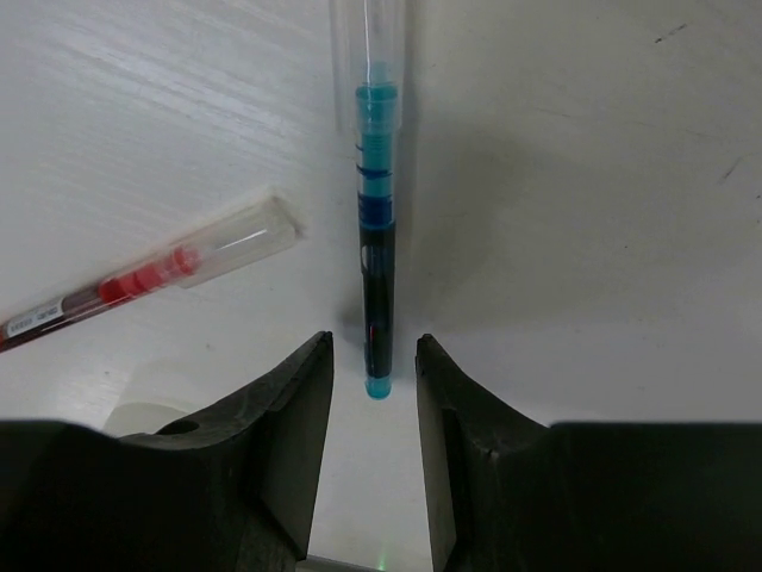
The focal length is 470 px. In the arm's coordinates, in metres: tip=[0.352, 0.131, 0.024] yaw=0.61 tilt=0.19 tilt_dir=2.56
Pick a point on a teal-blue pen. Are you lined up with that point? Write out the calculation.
Teal-blue pen: at (379, 238)
Going straight down, the gripper lands at: (373, 342)
Gap right in the picture ≈ 0.002 m
Gap up in the picture ≈ 0.041 m
Picture right, in the arm's axes = (cos(yaw), sin(yaw)) = (cos(0.61), sin(0.61)) = (0.820, 0.573)
Picture up, in the arm's axes = (-sin(yaw), cos(yaw)) = (-0.573, 0.820)
Move = gap right · picture right + gap up · picture up = 0.002 · (0.820, 0.573) + 0.041 · (-0.573, 0.820) = (-0.022, 0.035) m
Goal = tip + move = (0.352, 0.131) + (-0.022, 0.035) = (0.330, 0.166) m
Distance to move = √((-0.022)² + 0.035²) = 0.041 m
Lined up (within 0.02 m)? 0.041 ≥ 0.02, so no
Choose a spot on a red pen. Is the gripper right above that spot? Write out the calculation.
Red pen: at (144, 287)
Going straight down, the gripper lands at: (373, 342)
Gap right in the picture ≈ -0.069 m
Gap up in the picture ≈ 0.020 m
Picture right, in the arm's axes = (cos(yaw), sin(yaw)) = (cos(0.61), sin(0.61)) = (0.820, 0.573)
Picture up, in the arm's axes = (-sin(yaw), cos(yaw)) = (-0.573, 0.820)
Move = gap right · picture right + gap up · picture up = -0.069 · (0.820, 0.573) + 0.020 · (-0.573, 0.820) = (-0.068, -0.023) m
Goal = tip + move = (0.352, 0.131) + (-0.068, -0.023) = (0.284, 0.108) m
Distance to move = √((-0.068)² + (-0.023)²) = 0.072 m
Lined up (within 0.02 m)? 0.072 ≥ 0.02, so no
